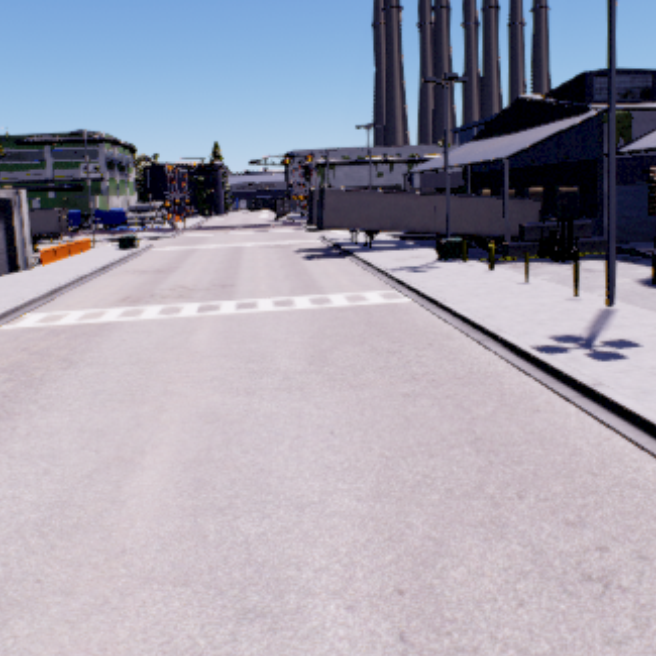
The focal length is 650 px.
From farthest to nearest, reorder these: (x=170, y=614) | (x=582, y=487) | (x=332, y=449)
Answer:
(x=332, y=449) > (x=582, y=487) > (x=170, y=614)

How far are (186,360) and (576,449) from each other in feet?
33.2

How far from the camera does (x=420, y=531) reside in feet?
26.2

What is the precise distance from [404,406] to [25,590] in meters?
7.07

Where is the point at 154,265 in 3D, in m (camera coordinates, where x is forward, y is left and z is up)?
(41.81, 11.09, 4.15)

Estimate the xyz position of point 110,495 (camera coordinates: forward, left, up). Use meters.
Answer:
(9.45, 3.04, -2.31)

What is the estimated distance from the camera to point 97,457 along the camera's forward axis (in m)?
10.9

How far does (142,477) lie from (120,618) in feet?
11.1

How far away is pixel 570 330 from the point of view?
16.8 meters

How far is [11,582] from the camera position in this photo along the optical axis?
750 centimetres

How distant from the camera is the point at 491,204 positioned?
143 feet

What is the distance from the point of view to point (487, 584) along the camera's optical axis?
690 centimetres

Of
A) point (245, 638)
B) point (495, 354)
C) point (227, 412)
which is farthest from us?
point (495, 354)

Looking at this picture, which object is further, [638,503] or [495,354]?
[495,354]

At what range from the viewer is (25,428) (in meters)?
12.4

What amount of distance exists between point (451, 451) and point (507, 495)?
5.33 feet

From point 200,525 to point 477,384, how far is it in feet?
23.2

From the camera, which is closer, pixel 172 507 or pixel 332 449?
pixel 172 507

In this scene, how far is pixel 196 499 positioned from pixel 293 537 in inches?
70.6

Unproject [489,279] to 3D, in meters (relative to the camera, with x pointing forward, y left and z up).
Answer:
(26.65, -6.78, 2.08)

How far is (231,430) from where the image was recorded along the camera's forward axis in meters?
11.7

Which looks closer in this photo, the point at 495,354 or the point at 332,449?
the point at 332,449

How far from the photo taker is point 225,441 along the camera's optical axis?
1124cm
